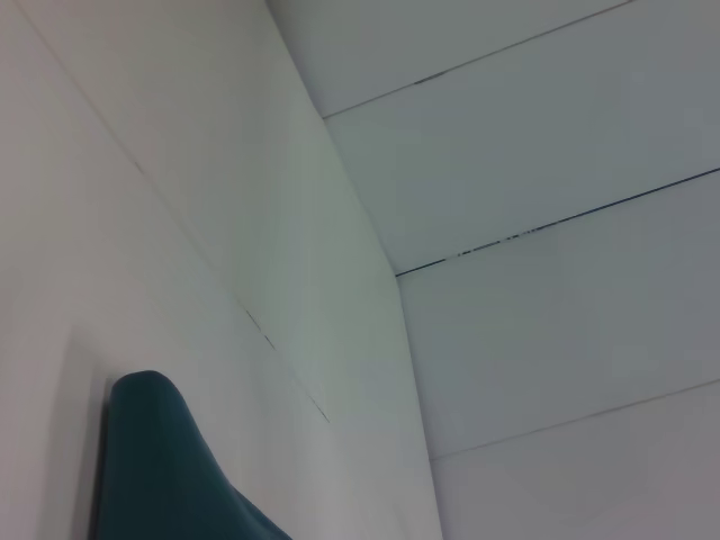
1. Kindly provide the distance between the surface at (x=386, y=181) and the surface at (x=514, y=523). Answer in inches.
approx 22.4 in
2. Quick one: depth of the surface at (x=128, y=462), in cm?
I'd estimate 27.1 cm.
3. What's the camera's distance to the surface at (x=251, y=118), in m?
Depth: 0.677 m.
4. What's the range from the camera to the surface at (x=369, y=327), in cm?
About 92.3 cm.
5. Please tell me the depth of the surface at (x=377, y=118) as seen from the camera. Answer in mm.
Estimated at 1072 mm.
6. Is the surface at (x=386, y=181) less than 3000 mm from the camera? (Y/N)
Y
